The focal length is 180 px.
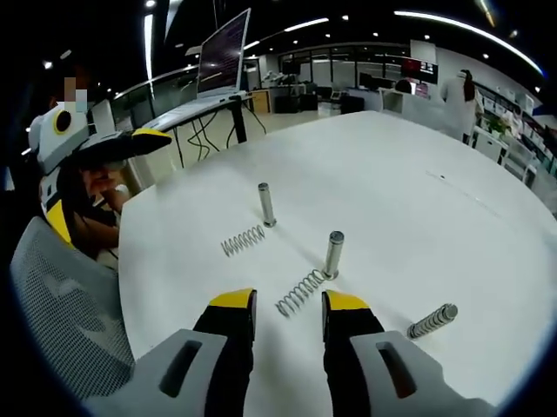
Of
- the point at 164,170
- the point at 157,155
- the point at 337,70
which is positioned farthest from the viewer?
the point at 337,70

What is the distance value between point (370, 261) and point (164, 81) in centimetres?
618.6

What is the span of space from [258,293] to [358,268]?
10.2 cm

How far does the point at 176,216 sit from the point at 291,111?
503.3 centimetres

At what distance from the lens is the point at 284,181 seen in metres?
0.31

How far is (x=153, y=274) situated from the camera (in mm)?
182

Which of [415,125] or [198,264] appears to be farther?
[415,125]

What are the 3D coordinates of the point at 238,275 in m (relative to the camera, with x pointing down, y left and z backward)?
(0.066, 0.049, -0.180)

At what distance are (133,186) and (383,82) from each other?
18.773 ft

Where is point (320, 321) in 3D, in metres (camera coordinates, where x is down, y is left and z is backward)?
(0.094, -0.030, -0.137)

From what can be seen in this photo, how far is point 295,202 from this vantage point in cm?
26.4

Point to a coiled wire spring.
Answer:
(302, 291)

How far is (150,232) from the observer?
0.24 meters

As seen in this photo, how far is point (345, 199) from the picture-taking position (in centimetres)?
26.1

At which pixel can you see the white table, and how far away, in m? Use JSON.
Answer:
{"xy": [392, 174], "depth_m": 0.310}

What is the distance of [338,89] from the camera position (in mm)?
4590

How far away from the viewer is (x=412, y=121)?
2.707 feet

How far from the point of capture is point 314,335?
128 mm

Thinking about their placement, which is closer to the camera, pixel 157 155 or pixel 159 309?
pixel 159 309
